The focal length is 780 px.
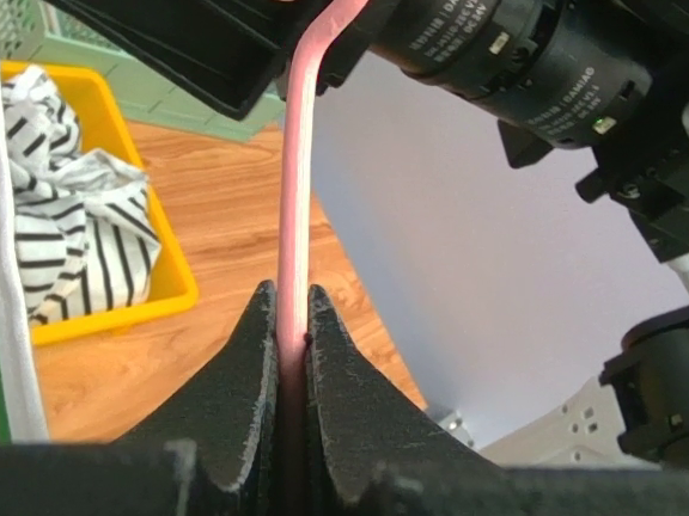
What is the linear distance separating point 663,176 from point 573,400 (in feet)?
1.05

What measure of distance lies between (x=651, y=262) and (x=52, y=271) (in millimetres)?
615

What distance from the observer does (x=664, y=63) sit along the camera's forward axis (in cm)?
26.5

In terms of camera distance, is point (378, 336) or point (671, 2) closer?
point (671, 2)

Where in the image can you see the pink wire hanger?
(296, 174)

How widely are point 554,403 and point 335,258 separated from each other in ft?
1.01

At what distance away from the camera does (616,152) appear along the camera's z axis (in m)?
0.28

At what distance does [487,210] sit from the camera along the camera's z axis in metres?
0.93

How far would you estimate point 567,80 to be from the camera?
25.3 centimetres

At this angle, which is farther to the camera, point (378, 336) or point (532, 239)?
point (378, 336)

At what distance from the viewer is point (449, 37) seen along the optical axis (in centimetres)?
23.3

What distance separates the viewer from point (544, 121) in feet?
0.87

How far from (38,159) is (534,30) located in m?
0.41

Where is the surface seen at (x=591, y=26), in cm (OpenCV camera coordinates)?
(7.9, -7.5, 24.9)

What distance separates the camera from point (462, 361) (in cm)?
97.3

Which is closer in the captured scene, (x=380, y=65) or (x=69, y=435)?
(x=69, y=435)

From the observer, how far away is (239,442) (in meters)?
0.08

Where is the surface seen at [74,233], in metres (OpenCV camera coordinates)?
(-0.200, -0.018, 0.562)
